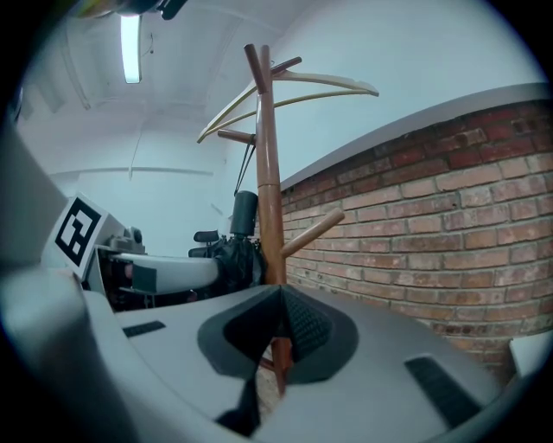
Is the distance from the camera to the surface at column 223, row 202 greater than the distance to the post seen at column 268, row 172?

yes

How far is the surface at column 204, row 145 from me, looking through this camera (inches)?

around 69.3 in

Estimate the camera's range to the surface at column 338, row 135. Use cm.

around 37.7 cm

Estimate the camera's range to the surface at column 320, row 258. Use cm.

around 63.3 cm

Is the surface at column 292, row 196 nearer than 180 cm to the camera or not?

yes

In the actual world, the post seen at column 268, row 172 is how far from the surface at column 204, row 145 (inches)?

around 90.2 in

